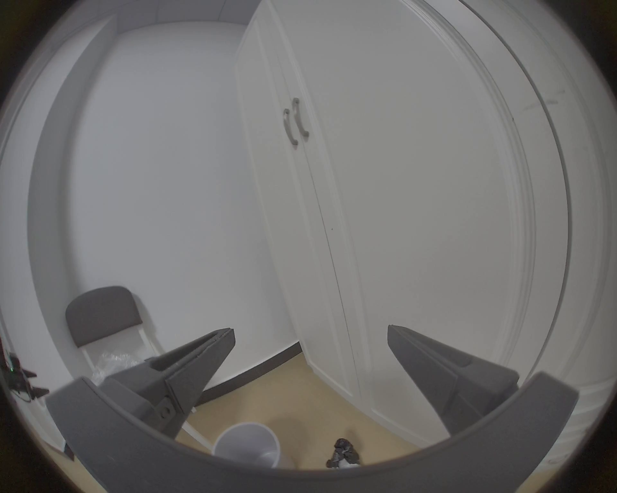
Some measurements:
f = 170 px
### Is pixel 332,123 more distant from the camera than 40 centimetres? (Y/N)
N

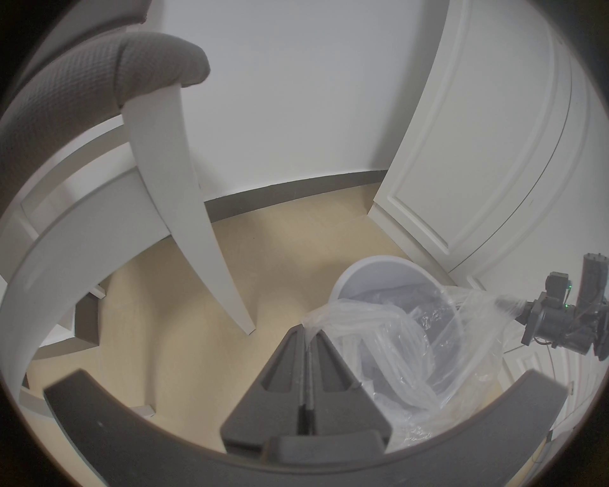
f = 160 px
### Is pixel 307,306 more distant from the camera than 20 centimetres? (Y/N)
Y

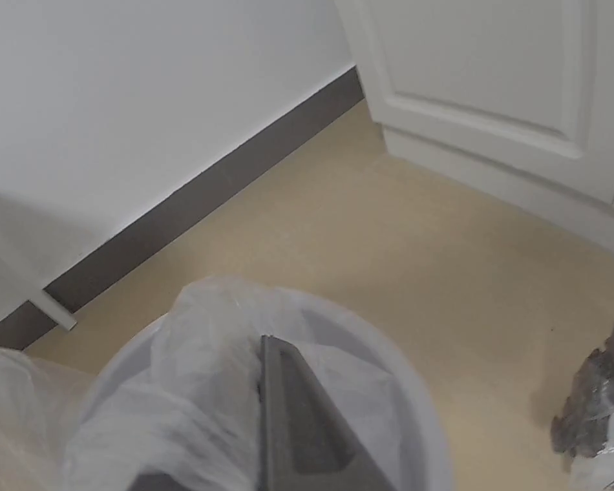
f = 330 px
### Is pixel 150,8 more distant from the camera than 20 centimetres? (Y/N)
Y

